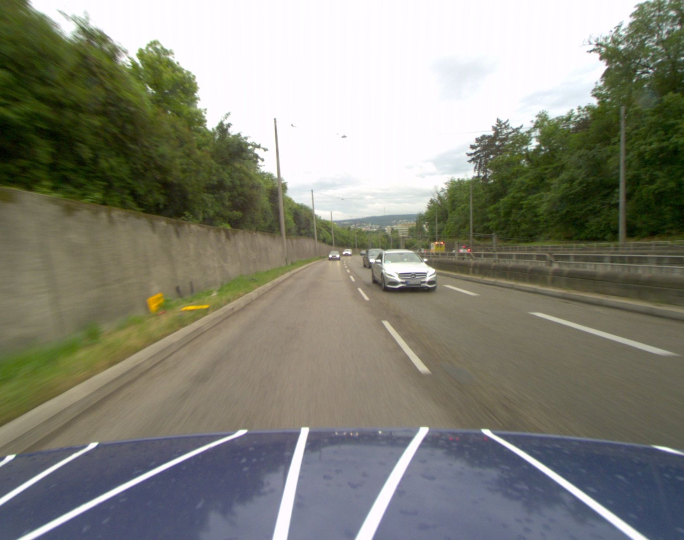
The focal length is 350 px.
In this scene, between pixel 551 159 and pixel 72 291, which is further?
pixel 551 159

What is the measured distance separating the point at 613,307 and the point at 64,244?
11345 millimetres

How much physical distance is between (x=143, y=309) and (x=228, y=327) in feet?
5.95

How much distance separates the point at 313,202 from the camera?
2402 inches

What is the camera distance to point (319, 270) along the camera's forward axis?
25430mm

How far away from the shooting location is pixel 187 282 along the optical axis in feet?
30.7

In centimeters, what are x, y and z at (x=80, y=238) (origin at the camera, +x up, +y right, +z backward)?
(52, -440, -543)

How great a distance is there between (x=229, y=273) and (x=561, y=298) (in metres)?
10.8

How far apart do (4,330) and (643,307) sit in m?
11.8

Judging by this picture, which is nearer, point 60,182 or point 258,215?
point 60,182

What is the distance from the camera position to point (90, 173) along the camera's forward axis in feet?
27.1

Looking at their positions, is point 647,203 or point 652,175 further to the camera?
point 647,203

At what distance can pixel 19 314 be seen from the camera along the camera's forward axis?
4139 mm

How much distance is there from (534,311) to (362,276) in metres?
11.4

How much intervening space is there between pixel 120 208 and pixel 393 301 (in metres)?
8.60

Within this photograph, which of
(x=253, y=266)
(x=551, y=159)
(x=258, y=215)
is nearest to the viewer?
(x=253, y=266)

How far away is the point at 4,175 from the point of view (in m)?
6.52

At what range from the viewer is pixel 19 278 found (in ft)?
13.7

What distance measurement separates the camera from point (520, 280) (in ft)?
43.5

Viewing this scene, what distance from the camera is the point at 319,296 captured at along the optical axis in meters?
12.2

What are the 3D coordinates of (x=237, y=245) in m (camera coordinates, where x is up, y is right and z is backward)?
(1.08, -4.62, -14.75)

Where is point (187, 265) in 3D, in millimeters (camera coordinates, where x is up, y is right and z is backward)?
(122, -4421, -9494)

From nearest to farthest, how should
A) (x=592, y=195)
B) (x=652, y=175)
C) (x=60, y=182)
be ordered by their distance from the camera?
(x=60, y=182) → (x=652, y=175) → (x=592, y=195)
